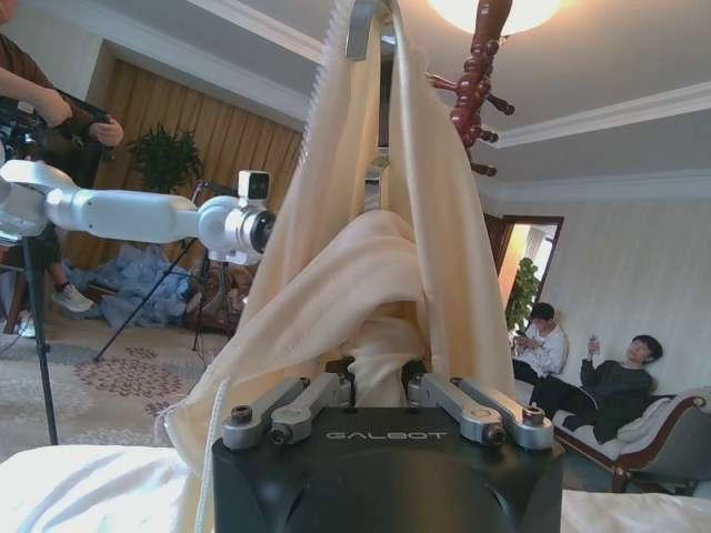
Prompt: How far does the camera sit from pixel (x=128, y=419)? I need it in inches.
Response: 79.4in.

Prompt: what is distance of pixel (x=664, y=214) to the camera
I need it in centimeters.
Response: 358.7cm.

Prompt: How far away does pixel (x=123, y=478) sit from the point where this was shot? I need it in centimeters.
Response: 62.9cm.

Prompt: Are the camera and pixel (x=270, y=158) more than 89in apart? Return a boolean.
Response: True

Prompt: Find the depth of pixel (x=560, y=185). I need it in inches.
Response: 185.2in.

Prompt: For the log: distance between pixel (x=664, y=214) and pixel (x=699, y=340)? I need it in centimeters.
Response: 107.4cm.

